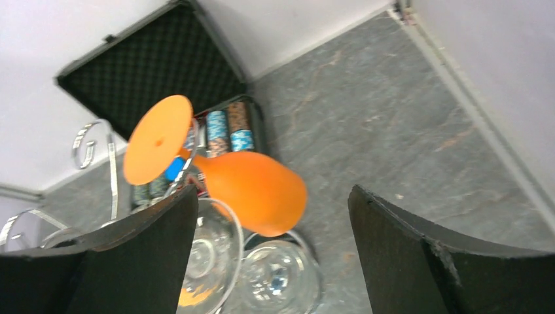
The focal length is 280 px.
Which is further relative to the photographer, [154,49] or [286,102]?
[286,102]

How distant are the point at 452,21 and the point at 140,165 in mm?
515

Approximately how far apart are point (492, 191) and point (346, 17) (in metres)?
0.436

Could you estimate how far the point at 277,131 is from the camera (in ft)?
1.932

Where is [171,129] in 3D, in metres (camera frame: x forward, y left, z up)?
(0.209, 0.077, 0.021)

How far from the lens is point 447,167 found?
0.430 meters

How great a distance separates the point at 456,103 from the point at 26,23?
0.743m

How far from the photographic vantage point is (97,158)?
0.815 metres

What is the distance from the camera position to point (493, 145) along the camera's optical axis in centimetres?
41.6

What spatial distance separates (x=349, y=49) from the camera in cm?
58.9

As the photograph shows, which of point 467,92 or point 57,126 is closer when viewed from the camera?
point 467,92

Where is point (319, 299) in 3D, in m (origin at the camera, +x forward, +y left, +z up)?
(0.436, -0.067, -0.220)

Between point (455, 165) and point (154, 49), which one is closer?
point (455, 165)

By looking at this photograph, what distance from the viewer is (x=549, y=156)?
0.359 m

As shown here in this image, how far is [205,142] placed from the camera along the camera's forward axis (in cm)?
58.5

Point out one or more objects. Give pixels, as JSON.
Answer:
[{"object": "orange wine glass", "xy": [255, 190]}]

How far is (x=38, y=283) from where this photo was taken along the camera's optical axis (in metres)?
0.051

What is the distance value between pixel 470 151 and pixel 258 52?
0.457 metres
